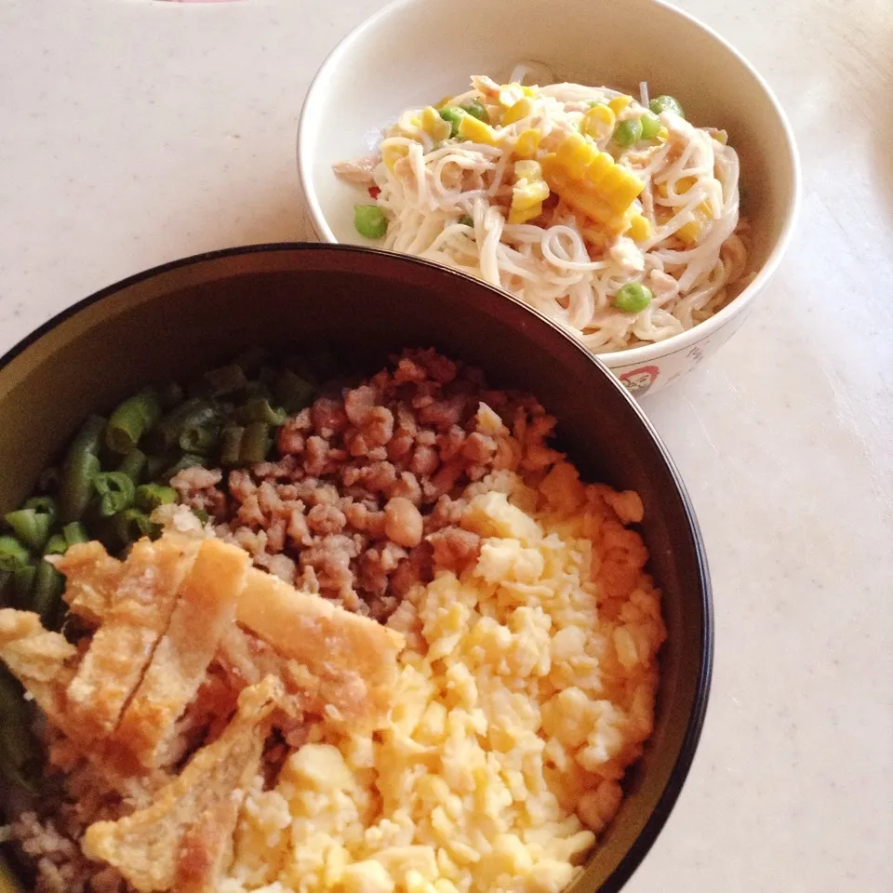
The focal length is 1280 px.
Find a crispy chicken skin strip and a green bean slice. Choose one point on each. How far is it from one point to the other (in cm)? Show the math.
Crispy chicken skin strip: pixel (184, 650), depth: about 23.9 cm
Green bean slice: pixel (80, 470), depth: about 26.6 cm
Offset across the image: about 4.3 cm
Depth offset = 26.6 - 23.9 = 2.7 cm
Straight-line distance = sqrt(offset across the image^2 + depth offset^2) = sqrt(4.3^2 + 2.7^2) = 5.1 cm
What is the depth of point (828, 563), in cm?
30.4
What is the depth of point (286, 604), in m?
0.24
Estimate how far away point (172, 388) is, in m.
0.28
